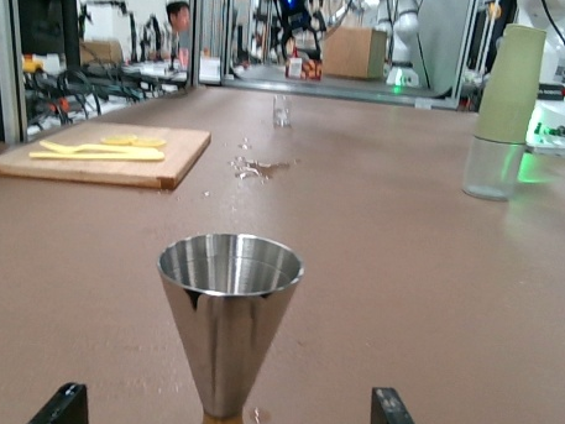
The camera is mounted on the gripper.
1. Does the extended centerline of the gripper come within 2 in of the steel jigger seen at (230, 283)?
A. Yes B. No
A. Yes
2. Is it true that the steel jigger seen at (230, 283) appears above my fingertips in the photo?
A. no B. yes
B. yes
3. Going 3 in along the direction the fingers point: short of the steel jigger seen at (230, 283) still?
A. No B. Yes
A. No
